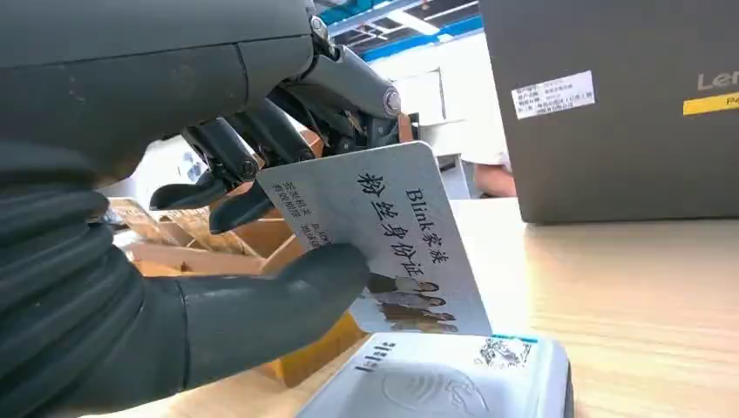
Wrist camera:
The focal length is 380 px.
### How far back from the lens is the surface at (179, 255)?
about 24.8 cm

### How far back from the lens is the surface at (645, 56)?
about 29.1 cm

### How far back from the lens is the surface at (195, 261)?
about 23.4 cm

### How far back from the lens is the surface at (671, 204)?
about 34.2 cm

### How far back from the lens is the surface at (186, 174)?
about 97.5 cm

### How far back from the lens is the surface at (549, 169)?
about 37.2 cm

